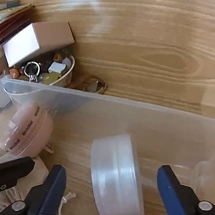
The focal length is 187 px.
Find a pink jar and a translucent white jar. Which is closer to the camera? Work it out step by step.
Pink jar: pixel (26, 131), depth ≈ 15.9 cm
Translucent white jar: pixel (116, 176), depth ≈ 12.6 cm
Compare the depths: 12.6 < 15.9
Closer: translucent white jar
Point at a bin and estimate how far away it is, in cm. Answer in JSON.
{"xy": [113, 100], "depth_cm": 15.5}
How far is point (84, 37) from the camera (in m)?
0.24
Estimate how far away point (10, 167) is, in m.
0.12
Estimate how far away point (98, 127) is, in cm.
19.1
